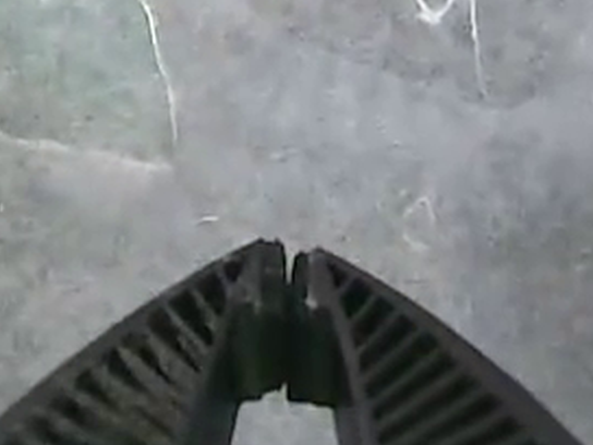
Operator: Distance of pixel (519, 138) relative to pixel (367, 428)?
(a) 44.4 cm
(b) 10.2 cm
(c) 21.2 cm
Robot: (b)
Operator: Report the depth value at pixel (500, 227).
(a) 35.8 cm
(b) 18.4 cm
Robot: (b)
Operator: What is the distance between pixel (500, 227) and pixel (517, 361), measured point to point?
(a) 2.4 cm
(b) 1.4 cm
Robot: (a)
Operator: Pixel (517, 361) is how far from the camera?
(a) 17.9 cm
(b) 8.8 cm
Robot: (a)
